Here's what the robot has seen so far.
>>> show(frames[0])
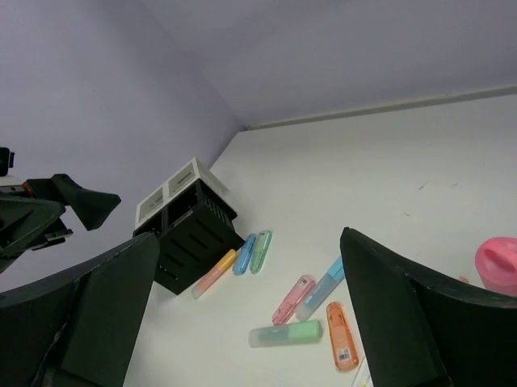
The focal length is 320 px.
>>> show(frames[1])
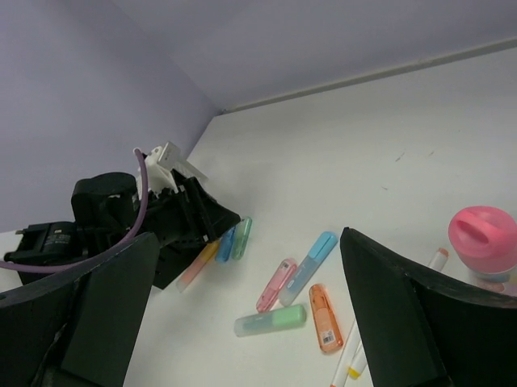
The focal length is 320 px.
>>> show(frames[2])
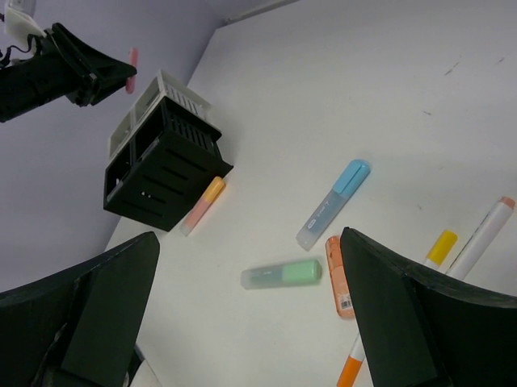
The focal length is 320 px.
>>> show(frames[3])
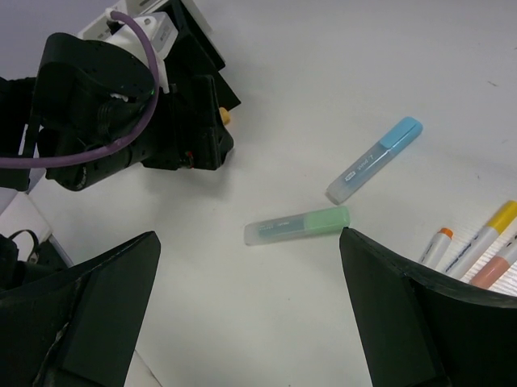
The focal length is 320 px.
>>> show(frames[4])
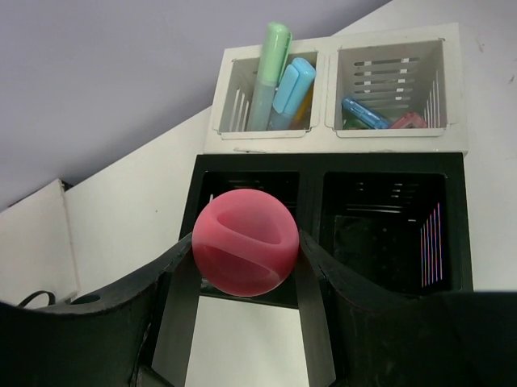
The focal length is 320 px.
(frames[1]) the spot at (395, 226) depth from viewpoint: 39.9 cm
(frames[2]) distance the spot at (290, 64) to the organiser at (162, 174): 28.0 cm
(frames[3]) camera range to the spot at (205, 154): 34.6 cm
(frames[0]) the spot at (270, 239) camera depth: 59.6 cm
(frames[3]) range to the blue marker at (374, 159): 32.7 cm
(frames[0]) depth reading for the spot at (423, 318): 7.3 cm
